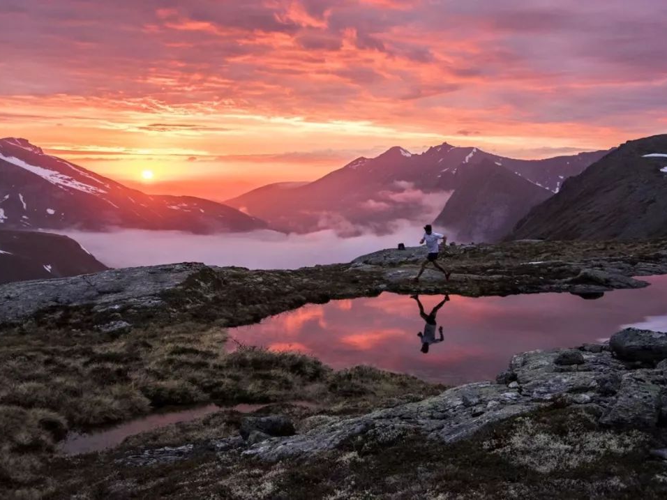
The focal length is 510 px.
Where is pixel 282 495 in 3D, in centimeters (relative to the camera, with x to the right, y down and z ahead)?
(-119, 569, 1170)

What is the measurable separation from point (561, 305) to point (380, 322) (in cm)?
1361

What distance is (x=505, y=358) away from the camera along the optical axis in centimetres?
2564

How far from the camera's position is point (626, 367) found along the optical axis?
721 inches

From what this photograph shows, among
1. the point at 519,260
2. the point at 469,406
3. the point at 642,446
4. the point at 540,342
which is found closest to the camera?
the point at 642,446

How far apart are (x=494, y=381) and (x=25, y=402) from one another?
20082 mm

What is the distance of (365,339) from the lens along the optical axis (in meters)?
31.8

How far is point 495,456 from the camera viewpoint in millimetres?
12014

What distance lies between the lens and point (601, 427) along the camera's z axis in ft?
41.1

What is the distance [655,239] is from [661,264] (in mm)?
29420

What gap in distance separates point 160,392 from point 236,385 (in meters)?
3.62

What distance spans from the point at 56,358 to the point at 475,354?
22752 mm

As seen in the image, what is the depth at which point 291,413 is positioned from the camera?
2170 centimetres

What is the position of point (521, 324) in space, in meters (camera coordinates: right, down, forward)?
(11.87, 4.73, 32.22)

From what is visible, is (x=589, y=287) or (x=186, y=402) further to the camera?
(x=589, y=287)

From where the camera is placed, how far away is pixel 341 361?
28339 mm

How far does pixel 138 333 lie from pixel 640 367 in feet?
93.1

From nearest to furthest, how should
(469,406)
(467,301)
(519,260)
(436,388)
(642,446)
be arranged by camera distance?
1. (642,446)
2. (469,406)
3. (436,388)
4. (467,301)
5. (519,260)

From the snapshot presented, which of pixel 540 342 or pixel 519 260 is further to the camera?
pixel 519 260

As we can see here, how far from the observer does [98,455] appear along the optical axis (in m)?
18.3

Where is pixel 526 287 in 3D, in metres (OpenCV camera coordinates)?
(17.12, 3.36, 45.28)

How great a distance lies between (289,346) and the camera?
31439mm

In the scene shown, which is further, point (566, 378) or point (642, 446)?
point (566, 378)
